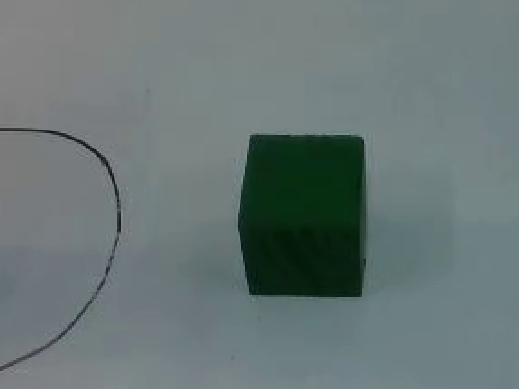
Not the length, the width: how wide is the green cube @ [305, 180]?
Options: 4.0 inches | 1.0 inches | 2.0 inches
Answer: 2.0 inches
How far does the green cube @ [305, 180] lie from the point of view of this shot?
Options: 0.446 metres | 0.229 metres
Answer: 0.446 metres
